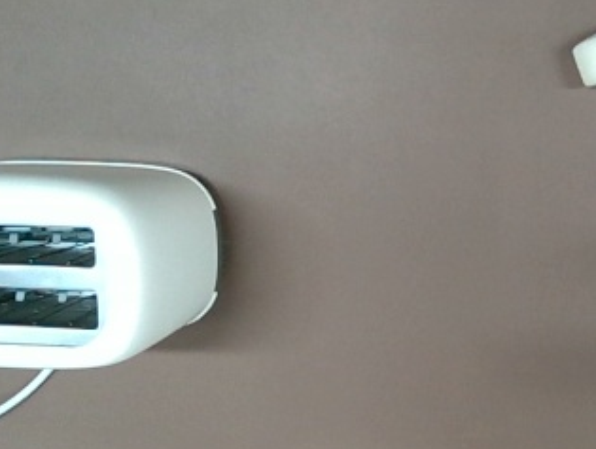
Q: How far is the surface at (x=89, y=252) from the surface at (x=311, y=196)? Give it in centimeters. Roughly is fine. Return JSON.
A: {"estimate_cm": 18}
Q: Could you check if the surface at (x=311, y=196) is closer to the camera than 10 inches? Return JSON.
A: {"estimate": false}
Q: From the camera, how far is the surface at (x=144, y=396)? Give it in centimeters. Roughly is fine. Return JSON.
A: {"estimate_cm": 68}
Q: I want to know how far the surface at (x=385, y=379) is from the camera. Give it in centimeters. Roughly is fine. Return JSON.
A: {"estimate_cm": 63}
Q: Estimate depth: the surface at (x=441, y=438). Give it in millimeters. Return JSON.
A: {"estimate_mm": 622}
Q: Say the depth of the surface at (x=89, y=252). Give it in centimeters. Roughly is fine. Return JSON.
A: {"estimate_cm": 54}
